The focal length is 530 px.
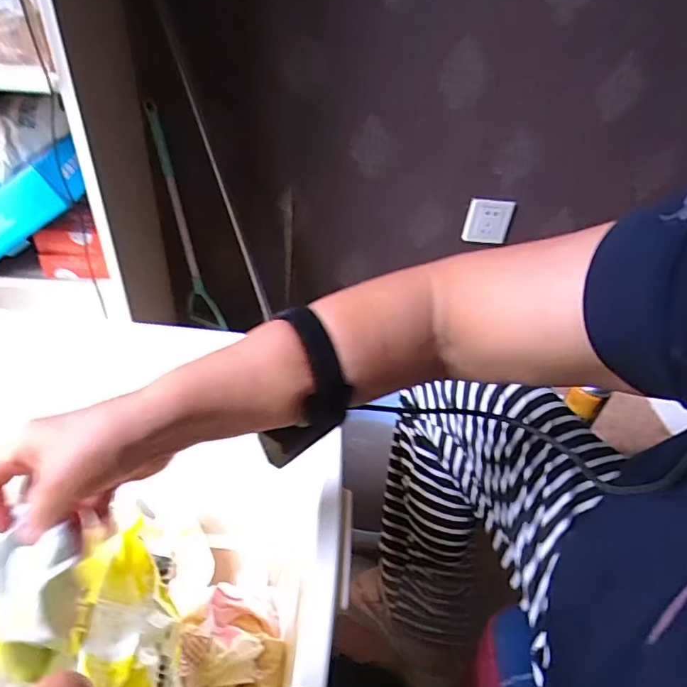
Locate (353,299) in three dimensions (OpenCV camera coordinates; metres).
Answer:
(0.006, -0.027, 0.347)

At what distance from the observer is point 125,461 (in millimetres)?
305

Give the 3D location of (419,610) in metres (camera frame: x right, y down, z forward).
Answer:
(0.100, 0.352, 0.665)

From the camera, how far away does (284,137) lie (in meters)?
1.05

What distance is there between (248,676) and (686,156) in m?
1.10

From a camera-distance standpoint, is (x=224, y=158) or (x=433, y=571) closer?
(x=433, y=571)

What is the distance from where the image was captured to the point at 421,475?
635 millimetres

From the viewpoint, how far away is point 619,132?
0.98m

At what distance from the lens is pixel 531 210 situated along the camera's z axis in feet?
3.60

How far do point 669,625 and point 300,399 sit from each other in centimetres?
21.9

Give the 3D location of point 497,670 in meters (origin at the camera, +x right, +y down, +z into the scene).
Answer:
(0.149, 0.318, 0.488)

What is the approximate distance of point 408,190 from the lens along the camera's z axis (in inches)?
46.84

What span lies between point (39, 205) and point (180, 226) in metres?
0.31

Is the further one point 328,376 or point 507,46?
point 507,46

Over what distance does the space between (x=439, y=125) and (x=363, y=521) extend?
740 mm

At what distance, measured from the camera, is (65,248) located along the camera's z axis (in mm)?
839

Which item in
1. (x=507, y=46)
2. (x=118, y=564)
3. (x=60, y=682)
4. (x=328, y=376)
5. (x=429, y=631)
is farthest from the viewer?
(x=507, y=46)

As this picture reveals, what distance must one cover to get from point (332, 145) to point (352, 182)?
0.402ft

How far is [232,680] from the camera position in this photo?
0.48 meters

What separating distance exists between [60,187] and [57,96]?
0.405 feet

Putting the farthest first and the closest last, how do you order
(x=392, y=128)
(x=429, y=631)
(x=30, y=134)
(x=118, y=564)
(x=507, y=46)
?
1. (x=392, y=128)
2. (x=507, y=46)
3. (x=30, y=134)
4. (x=429, y=631)
5. (x=118, y=564)

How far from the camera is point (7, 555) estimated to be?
307 mm
